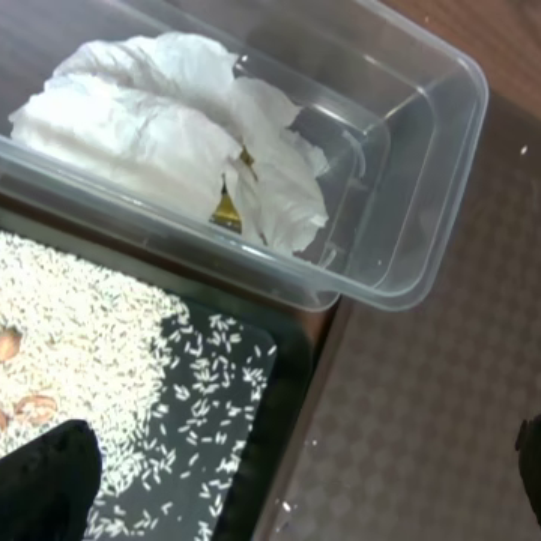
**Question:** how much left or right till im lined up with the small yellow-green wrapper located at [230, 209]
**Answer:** left by 3.8 centimeters

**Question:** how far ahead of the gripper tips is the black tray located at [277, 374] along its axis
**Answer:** approximately 17.0 centimeters

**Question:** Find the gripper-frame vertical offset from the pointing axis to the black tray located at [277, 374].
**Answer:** down by 11.6 centimeters

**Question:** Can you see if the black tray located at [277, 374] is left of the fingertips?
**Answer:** yes

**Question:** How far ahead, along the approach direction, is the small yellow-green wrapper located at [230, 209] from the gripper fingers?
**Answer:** approximately 16.6 centimeters

